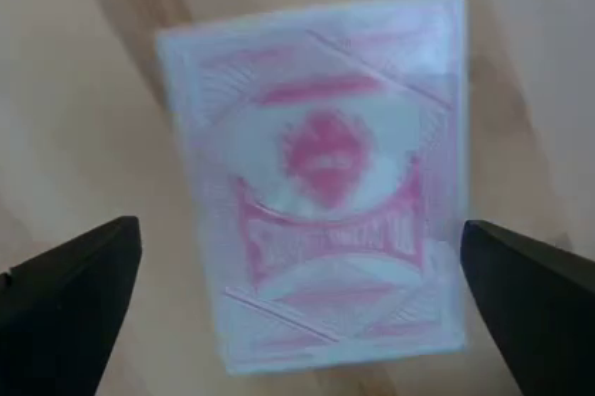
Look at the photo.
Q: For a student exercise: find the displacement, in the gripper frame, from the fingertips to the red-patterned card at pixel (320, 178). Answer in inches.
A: 0.1 inches right, 0.5 inches up, 0.3 inches forward
